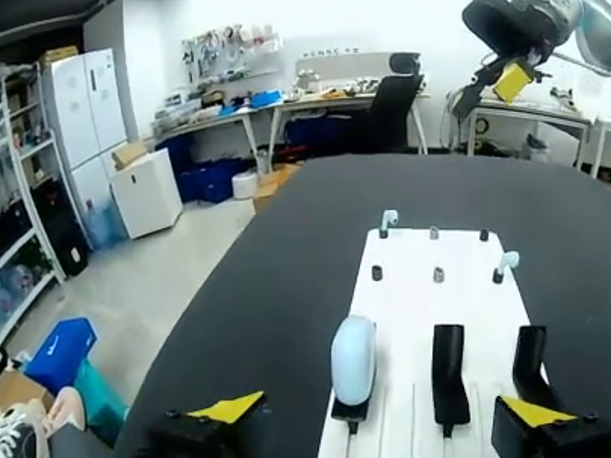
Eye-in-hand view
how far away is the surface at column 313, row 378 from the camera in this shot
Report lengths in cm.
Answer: around 22.3 cm
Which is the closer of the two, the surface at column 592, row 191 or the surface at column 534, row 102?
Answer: the surface at column 592, row 191
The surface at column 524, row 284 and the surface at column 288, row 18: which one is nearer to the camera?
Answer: the surface at column 524, row 284
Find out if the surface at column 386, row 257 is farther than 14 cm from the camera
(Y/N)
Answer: Y
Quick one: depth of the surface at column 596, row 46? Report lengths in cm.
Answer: around 26.2 cm
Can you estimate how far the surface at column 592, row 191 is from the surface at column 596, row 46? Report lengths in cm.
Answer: around 32.0 cm
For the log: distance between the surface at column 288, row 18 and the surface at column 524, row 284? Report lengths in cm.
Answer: around 329.1 cm
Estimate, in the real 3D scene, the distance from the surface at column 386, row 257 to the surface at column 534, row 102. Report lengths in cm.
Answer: around 255.5 cm
